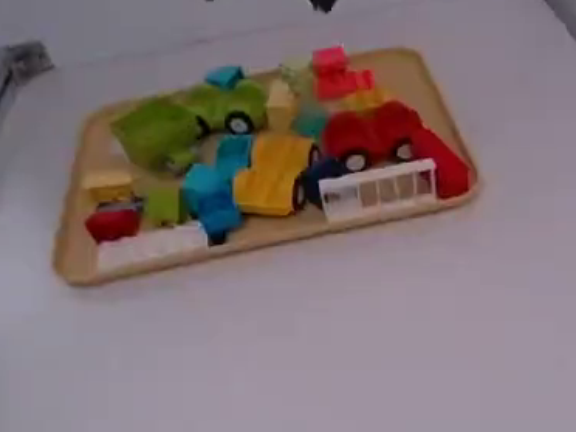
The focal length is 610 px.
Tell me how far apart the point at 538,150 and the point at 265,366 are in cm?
32.0

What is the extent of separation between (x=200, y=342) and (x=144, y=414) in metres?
0.066

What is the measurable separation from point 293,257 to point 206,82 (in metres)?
0.266

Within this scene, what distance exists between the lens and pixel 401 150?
1.805 ft

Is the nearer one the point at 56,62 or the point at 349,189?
the point at 349,189

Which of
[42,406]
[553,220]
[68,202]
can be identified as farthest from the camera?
[68,202]

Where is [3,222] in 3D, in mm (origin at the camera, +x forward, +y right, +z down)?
(620, -272, 8)

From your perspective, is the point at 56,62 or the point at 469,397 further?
the point at 56,62

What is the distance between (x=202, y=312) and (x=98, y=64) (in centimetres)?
47.1

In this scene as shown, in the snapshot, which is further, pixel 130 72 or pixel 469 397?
pixel 130 72

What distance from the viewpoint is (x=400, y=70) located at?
26.68 inches

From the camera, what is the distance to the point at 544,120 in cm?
57.9

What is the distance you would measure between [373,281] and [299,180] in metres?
0.119

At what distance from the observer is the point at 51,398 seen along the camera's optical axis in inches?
17.83

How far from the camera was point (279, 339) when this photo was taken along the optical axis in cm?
45.0

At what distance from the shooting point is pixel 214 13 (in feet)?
2.645

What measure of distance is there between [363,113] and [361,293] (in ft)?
0.653

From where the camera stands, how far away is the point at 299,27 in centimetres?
80.7

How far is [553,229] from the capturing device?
0.474m

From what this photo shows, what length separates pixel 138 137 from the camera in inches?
24.12

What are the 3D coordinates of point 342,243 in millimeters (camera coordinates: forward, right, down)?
(510, 47, 24)

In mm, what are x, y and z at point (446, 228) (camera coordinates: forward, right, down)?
(499, 133, 10)

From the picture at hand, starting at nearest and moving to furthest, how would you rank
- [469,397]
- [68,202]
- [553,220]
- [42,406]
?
[469,397] < [42,406] < [553,220] < [68,202]
